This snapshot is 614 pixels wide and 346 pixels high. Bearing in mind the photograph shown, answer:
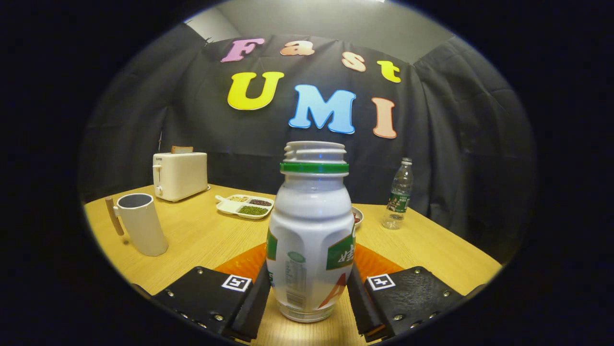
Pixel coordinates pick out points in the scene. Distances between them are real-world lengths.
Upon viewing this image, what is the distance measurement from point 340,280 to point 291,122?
0.779 metres

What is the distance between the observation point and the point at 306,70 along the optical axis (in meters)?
0.719

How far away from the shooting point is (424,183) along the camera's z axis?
790 mm

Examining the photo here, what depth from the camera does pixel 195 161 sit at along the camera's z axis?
1.434ft

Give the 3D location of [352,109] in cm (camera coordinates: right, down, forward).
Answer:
(22.6, -43.1, 75.5)

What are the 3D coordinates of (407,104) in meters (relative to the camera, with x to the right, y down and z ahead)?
(0.642, -0.567, 0.782)

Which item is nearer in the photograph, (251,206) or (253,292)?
(253,292)

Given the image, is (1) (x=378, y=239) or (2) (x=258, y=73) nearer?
(1) (x=378, y=239)

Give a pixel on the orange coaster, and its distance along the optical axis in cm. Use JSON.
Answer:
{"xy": [244, 264], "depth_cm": 9.1}

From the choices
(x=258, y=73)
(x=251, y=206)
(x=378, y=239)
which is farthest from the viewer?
(x=258, y=73)

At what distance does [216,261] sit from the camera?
17.7 cm

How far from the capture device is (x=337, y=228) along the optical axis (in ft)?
0.263

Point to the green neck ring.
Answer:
(314, 168)

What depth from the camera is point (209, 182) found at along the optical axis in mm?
734

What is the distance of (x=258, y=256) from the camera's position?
10.5 centimetres

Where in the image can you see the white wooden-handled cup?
(141, 224)

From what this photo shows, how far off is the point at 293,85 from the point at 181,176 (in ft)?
2.470

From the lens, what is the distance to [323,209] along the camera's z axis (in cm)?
8.0

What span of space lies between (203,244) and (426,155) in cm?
112.4

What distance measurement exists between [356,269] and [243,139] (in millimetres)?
807
